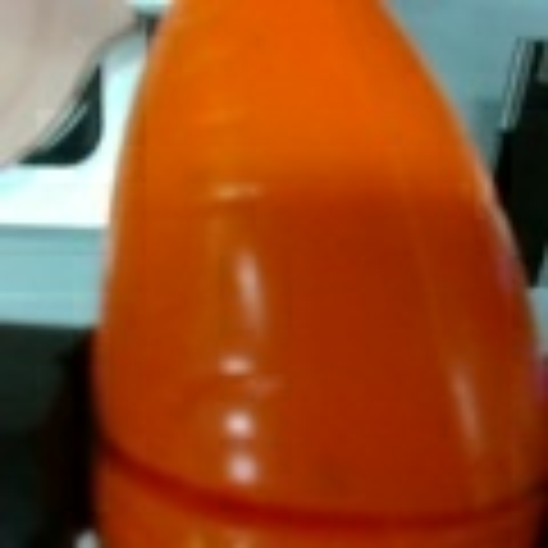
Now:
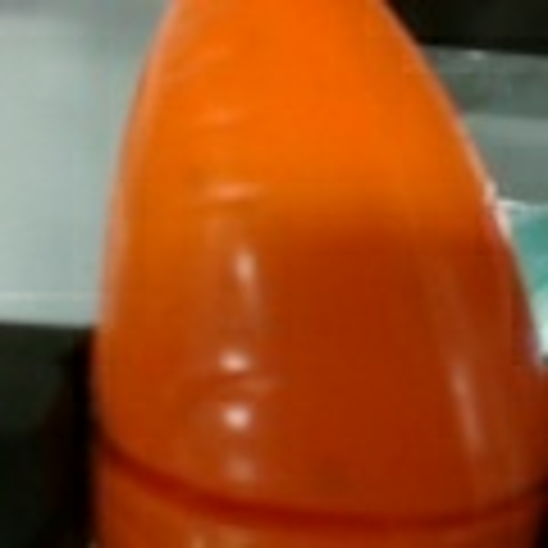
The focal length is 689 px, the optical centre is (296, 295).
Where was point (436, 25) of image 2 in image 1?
out of view
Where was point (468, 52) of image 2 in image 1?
out of view
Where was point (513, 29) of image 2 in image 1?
out of view
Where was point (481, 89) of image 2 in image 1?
out of view
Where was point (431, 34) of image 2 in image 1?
out of view
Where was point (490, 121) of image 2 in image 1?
out of view
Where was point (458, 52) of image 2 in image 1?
out of view
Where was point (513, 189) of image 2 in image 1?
out of view
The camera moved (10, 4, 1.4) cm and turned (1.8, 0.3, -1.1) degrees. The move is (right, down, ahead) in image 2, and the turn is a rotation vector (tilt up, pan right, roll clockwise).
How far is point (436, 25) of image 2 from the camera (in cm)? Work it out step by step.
Same point in image 1: out of view, so can't triangulate
Depth by eye ≈ 21.3 cm
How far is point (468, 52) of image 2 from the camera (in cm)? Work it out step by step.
Same point in image 1: out of view, so can't triangulate
Depth by eye ≈ 21.7 cm
